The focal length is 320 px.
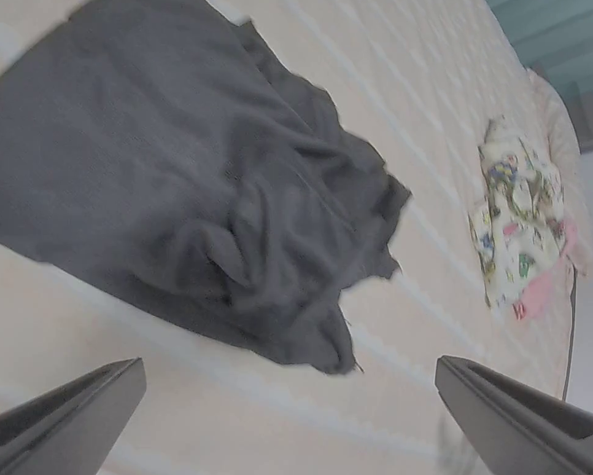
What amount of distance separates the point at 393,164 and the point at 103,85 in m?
0.284

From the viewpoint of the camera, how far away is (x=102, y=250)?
15.1cm

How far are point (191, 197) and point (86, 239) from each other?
63 mm

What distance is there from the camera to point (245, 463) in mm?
199

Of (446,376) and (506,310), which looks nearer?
(446,376)

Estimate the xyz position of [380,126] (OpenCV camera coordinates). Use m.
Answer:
(0.093, -0.120, 0.328)

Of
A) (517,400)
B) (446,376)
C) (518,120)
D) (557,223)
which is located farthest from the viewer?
(518,120)

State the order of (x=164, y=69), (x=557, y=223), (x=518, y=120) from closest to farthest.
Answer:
1. (x=164, y=69)
2. (x=557, y=223)
3. (x=518, y=120)

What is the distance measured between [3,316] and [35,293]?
0.069 feet

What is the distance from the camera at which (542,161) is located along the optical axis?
474 millimetres

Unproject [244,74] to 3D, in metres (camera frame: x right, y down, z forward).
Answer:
(-0.036, -0.112, 0.202)

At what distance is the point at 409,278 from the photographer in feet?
1.088

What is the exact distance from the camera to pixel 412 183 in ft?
1.152

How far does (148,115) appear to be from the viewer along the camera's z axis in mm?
166

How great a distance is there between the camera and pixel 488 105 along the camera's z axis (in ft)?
1.903

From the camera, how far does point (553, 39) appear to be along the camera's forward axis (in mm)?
1099

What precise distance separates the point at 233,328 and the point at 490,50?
0.945 metres

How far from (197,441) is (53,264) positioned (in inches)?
5.44

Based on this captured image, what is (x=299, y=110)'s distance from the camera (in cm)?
23.8

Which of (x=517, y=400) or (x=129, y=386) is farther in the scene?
(x=129, y=386)

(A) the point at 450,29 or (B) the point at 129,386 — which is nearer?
(B) the point at 129,386

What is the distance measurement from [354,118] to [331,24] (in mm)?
113

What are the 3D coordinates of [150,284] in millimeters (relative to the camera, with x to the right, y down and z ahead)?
(-80, 27, 165)
